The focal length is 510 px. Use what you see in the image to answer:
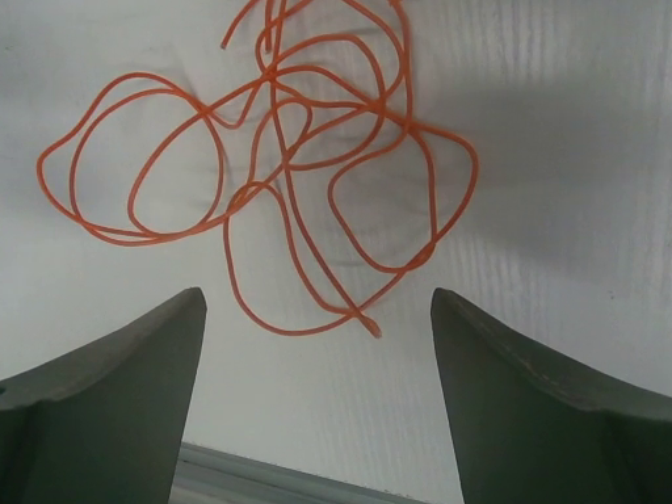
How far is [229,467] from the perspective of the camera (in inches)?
11.63

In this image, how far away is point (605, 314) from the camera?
0.18 meters

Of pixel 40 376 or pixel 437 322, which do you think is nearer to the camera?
pixel 40 376

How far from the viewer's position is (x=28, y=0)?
232 mm

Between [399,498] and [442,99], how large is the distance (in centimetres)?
18.5

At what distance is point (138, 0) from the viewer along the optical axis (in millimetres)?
208

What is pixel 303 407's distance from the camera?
251 mm

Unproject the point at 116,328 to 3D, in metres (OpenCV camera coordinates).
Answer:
(-0.126, 0.044, 0.291)

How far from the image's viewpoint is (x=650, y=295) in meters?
0.17

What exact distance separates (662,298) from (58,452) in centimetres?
17.5

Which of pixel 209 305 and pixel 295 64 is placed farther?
pixel 209 305

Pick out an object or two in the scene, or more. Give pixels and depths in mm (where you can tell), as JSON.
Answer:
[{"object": "red cables", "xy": [278, 169]}, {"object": "counter", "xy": [607, 79], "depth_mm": 152}]

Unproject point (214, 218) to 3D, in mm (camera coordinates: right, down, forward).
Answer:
(-55, -16, 232)

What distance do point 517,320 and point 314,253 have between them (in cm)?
8.4

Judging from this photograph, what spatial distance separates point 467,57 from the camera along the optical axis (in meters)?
0.17

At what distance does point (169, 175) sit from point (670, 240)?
7.74 inches

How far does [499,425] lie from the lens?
0.313 ft

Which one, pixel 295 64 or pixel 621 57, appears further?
pixel 295 64
